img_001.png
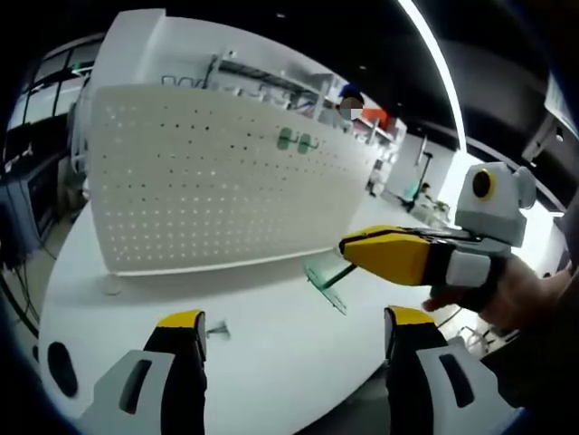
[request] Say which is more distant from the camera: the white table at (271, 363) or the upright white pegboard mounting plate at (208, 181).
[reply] upright white pegboard mounting plate
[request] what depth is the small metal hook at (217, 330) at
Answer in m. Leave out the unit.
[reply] 0.286
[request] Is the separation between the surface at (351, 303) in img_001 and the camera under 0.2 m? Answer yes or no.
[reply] no
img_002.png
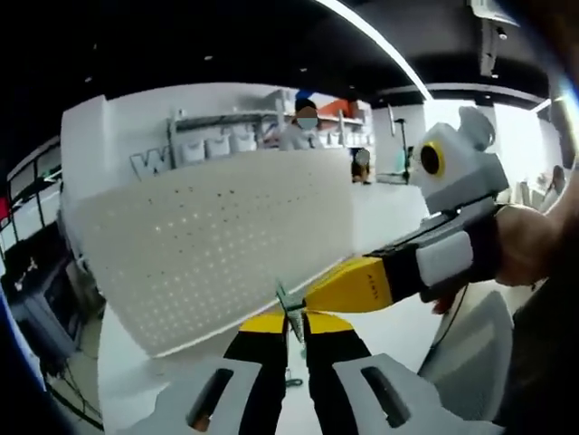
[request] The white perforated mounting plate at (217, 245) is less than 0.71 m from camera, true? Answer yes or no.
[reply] yes
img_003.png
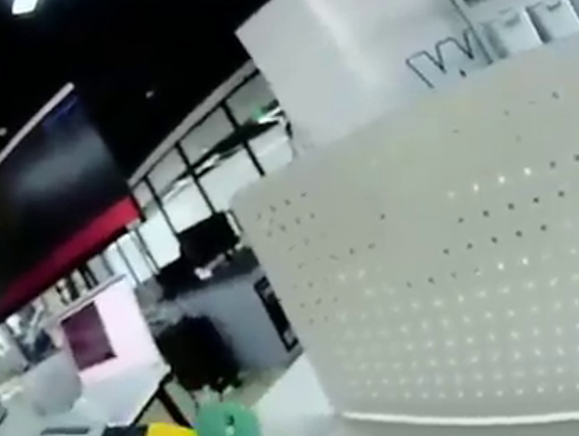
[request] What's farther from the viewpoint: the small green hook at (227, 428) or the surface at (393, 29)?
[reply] surface at (393, 29)
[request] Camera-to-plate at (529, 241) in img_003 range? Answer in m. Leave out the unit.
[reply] 0.269
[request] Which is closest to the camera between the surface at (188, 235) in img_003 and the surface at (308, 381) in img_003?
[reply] surface at (308, 381) in img_003
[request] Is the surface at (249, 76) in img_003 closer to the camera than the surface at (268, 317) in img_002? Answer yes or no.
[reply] no
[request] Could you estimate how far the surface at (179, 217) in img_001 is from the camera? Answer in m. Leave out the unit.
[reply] 0.315
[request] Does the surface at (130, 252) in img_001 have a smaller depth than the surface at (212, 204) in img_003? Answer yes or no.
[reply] yes
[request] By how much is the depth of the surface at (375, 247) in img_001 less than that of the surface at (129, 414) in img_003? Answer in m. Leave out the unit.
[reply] 0.479
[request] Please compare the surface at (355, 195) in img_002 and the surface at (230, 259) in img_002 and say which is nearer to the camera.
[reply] surface at (230, 259) in img_002
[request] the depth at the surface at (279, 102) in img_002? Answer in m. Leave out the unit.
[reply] 2.386
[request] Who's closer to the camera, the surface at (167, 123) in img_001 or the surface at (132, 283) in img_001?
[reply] surface at (167, 123) in img_001
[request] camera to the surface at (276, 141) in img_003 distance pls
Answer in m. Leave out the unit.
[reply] 3.919
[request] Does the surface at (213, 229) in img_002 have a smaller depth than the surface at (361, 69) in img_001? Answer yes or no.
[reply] yes
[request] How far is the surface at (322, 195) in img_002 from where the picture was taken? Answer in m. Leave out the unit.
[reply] 0.519
